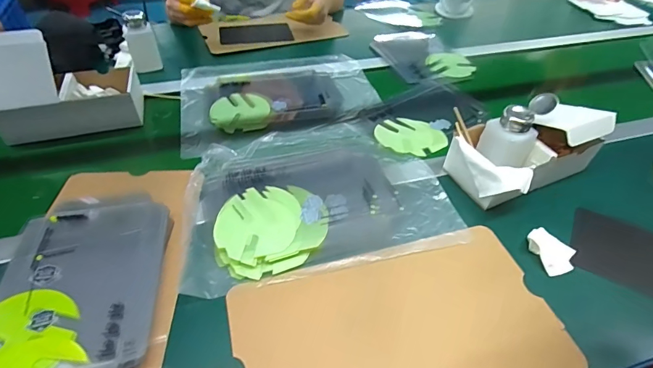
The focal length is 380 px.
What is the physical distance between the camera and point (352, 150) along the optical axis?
60.2 centimetres

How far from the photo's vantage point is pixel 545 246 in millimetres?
473

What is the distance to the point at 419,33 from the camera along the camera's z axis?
36.82 inches

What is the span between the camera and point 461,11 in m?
1.026

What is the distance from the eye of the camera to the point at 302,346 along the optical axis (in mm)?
398

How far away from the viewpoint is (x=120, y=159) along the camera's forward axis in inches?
28.26

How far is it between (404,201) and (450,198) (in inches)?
2.68

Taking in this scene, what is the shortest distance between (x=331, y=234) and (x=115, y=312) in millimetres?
245

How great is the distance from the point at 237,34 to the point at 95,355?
0.773m

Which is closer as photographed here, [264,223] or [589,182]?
[264,223]

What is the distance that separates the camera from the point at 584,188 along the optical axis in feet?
1.816

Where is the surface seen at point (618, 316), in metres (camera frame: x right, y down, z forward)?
(0.313, 0.142, 0.406)

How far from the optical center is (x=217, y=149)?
1.812 feet

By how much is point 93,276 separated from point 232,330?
0.167 m

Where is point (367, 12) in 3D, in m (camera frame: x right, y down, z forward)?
(0.111, -0.462, 1.022)

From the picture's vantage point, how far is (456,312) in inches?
16.45

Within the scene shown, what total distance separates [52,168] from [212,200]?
399 mm

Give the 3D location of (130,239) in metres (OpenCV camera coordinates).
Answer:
(-0.229, 0.065, 0.443)

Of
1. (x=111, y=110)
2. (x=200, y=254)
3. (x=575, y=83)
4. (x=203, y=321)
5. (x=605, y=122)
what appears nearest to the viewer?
(x=203, y=321)

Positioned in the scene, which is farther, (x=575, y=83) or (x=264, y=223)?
(x=575, y=83)

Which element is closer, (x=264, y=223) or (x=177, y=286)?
(x=177, y=286)

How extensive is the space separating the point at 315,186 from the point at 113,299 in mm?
269

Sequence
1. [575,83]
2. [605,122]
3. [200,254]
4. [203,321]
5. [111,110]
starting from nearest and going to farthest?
1. [203,321]
2. [200,254]
3. [605,122]
4. [111,110]
5. [575,83]
